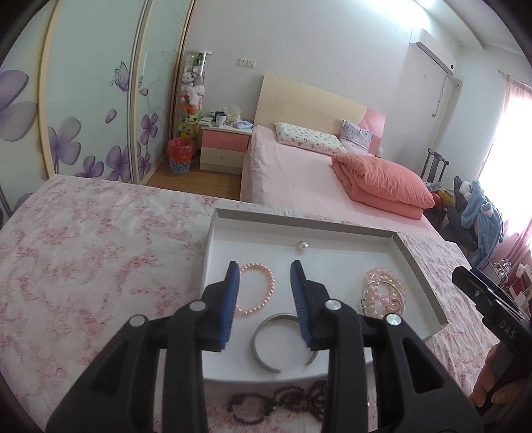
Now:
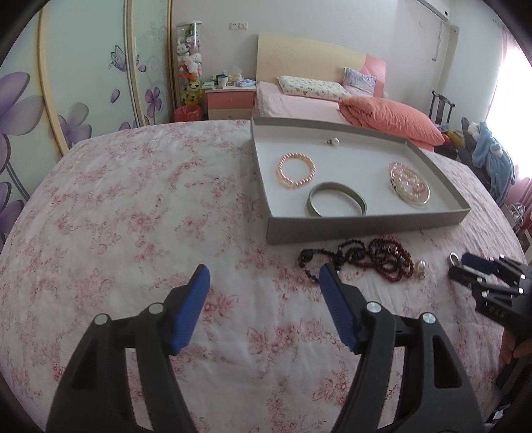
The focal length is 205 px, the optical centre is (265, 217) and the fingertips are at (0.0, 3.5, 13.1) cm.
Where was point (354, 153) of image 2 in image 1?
[326, 256]
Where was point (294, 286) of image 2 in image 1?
[221, 423]
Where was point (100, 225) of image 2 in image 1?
[54, 308]
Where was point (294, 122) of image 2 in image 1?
[262, 218]
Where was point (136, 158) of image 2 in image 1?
[94, 231]
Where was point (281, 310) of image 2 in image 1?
out of view
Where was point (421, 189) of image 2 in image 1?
[395, 308]
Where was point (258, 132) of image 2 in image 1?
[220, 226]
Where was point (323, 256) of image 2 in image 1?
[256, 399]
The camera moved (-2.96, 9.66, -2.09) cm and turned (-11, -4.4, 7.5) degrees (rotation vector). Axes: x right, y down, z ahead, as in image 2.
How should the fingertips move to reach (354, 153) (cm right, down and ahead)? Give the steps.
In image 1: (326, 256)
Lens distortion: too large to triangulate
Depth by eye ≈ 30.4 cm
Right of the camera ≈ 14.7 cm
Down from the camera ≈ -10.6 cm
From the fingertips = (right, down, depth) − fingertips = (14.7, -10.6, 30.4) − (0.0, 3.5, 13.1) = (14.7, -14.1, 17.3) cm
Is that point where the fingertips would close? no
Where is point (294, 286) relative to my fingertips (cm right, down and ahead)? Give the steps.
In image 1: (221, 423)
Lens distortion: too large to triangulate
Depth by eye ≈ 15.2 cm
Right of the camera ≈ 2.3 cm
Down from the camera ≈ 5.4 cm
From the fingertips = (right, down, depth) − fingertips = (2.3, 5.4, 15.2) − (0.0, 3.5, 13.1) = (2.3, 1.9, 2.1) cm
Is that point where the fingertips would close? no
